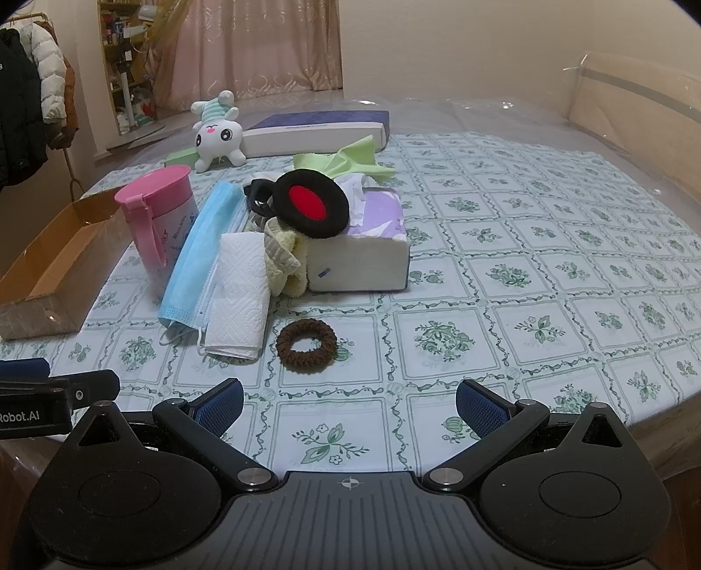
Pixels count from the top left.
I'm wondering whether the brown hair scrunchie located at x=300, y=361 is less wide than 1 in. Answer yes or no.
No
Which is further off, the plush toy located at x=220, y=135 or the brown hair scrunchie located at x=300, y=361? Answer in a sentence.
Measured from the camera, the farther of the plush toy located at x=220, y=135 and the brown hair scrunchie located at x=300, y=361 is the plush toy.
Say which is more distant from the camera: the cardboard box located at x=81, y=230 or the pink cup located at x=159, y=206. Answer in a sentence.
Of the cardboard box located at x=81, y=230 and the pink cup located at x=159, y=206, the more distant from the viewpoint is the cardboard box.
